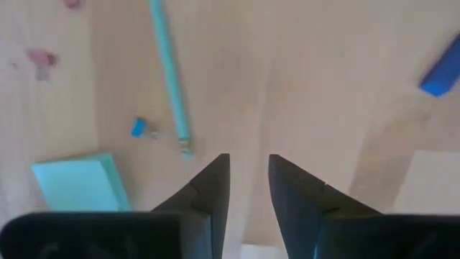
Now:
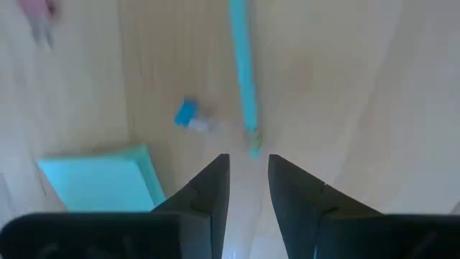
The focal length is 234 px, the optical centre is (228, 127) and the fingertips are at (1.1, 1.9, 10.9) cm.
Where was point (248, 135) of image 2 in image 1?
[182, 143]
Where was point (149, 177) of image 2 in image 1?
[113, 178]
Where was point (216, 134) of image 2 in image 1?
[160, 143]
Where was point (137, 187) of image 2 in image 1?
[104, 185]
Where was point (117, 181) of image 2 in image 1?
[89, 181]
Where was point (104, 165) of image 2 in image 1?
[80, 168]
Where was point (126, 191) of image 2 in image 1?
[95, 189]
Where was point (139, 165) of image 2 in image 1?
[105, 168]
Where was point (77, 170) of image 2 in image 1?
[60, 172]
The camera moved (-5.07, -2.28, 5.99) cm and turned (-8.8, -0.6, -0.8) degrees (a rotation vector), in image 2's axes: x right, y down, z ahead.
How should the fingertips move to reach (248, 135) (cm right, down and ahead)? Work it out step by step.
Match in image 1: (182, 143)
Lens distortion: small
Without the rotation = (182, 143) rotated by (8.8, 0.6, 0.8) degrees = (185, 106)
Disparity in x = 185 - 248 = -63 px
Pixels from centre = 185 - 228 = -43 px
Depth = (focal length · move right - pixels from centre · move ahead) / disparity = (234 · (-5.07) - (-43) · 5.99) / (-63) = (-1186.38 - (-257.57)) / (-63) = -928.81 / (-63) = 14.7 cm
Right of the camera = (x - centre x) · depth / focal length = (248 - 228) · 14.7 / 234 = 1.3 cm
Down from the camera = (y - centre y) · depth / focal length = (135 - 127) · 14.7 / 234 = 0.5 cm
From the fingertips = (right, down, depth) - fingertips = (1.3, 0.5, 14.7) - (1.1, 1.9, 10.9) = (0.2, -1.4, 3.8) cm
Between the fingers? no
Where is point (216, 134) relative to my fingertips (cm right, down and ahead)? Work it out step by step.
Match in image 1: (160, 143)
Lens distortion: small
Without the rotation = (160, 143) rotated by (8.8, 0.6, 0.8) degrees = (163, 106)
Disparity in x = 163 - 216 = -53 px
Pixels from centre = 163 - 228 = -65 px
Depth = (focal length · move right - pixels from centre · move ahead) / disparity = (234 · (-5.07) - (-65) · 5.99) / (-53) = (-1186.38 - (-389.35)) / (-53) = -797.03 / (-53) = 15.0 cm
Right of the camera = (x - centre x) · depth / focal length = (216 - 228) · 15.0 / 234 = -0.8 cm
Down from the camera = (y - centre y) · depth / focal length = (134 - 127) · 15.0 / 234 = 0.4 cm
From the fingertips = (right, down, depth) - fingertips = (-0.8, 0.4, 15.0) - (1.1, 1.9, 10.9) = (-1.9, -1.5, 4.1) cm
Between the fingers? no
